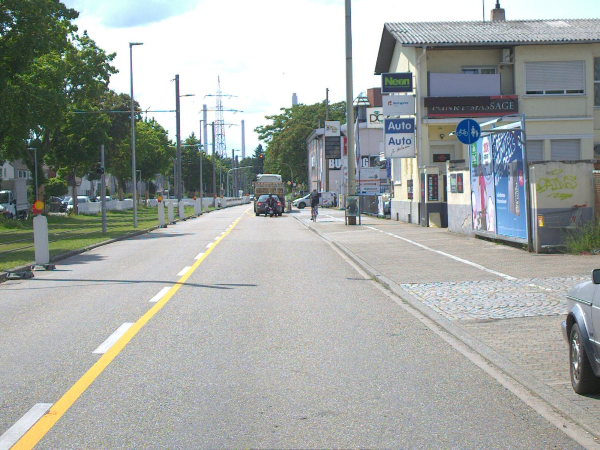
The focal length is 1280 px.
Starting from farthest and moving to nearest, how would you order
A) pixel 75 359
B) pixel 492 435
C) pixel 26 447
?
1. pixel 75 359
2. pixel 492 435
3. pixel 26 447

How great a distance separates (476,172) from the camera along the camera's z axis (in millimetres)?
38682

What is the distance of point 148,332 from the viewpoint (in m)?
13.9

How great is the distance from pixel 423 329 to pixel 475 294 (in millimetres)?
4134

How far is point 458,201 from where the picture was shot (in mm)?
42306

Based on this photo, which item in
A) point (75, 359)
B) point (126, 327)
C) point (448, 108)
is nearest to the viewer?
point (75, 359)

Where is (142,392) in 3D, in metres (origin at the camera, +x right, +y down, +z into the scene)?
(-1.20, 1.27, 9.83)

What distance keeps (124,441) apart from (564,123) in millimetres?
45013

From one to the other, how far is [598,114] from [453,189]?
7.32 metres

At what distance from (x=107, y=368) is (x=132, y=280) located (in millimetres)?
11148

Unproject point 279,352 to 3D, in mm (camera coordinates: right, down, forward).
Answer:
(-200, 1214, 12287)

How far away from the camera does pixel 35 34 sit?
53363mm

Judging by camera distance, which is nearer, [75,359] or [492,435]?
[492,435]

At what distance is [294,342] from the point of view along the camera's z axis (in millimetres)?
13154

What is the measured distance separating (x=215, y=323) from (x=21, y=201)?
208ft

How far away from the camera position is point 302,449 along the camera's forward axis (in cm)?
773

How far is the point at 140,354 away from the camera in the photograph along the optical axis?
1204 centimetres

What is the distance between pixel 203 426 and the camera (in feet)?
27.9

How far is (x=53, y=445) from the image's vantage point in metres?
7.82

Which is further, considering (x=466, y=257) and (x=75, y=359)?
(x=466, y=257)

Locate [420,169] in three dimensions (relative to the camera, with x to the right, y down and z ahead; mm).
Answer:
(5096, -2335, 54317)

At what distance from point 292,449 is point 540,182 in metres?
22.7
